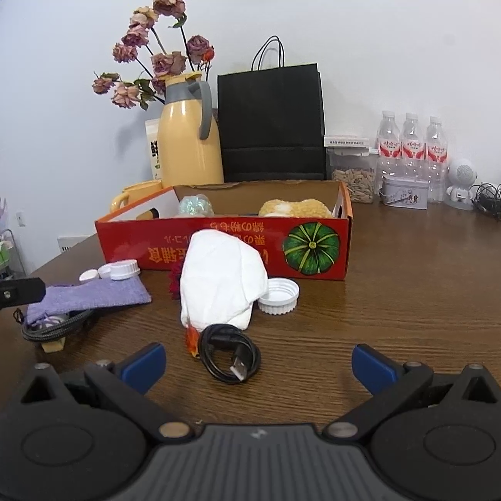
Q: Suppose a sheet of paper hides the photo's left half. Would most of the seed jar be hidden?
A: no
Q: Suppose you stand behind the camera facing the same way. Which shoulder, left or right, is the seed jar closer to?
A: right
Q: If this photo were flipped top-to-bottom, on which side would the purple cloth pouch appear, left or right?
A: left
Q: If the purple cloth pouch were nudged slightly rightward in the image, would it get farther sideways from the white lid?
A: no
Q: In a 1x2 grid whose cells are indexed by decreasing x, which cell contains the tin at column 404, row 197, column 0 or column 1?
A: column 0
